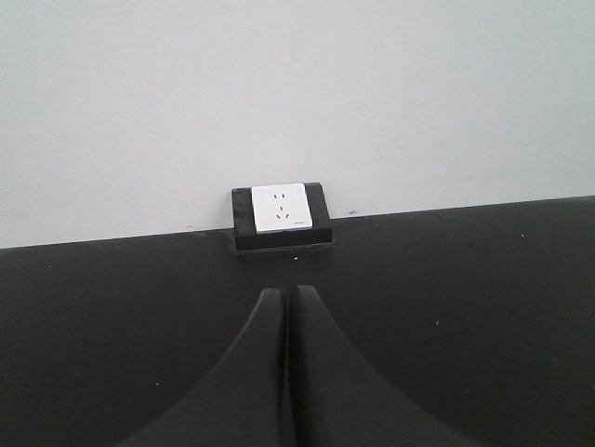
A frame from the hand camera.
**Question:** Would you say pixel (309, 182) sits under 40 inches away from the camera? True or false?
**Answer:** True

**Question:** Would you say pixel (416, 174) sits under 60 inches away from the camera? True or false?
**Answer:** True

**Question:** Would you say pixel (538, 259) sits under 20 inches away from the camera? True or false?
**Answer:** False

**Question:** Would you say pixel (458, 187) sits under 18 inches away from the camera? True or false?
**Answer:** False

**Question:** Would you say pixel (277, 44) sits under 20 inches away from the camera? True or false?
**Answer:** False

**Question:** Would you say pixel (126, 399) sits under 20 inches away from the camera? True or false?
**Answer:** True

